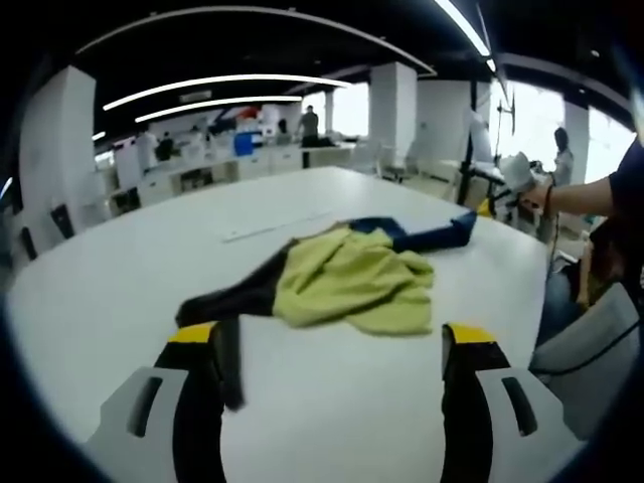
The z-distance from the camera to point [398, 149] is 161.6 inches.
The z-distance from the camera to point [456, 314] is 10.5 inches.
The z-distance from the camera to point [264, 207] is 25.4 inches.
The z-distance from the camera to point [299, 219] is 22.1 inches.
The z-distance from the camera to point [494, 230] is 20.2 inches.
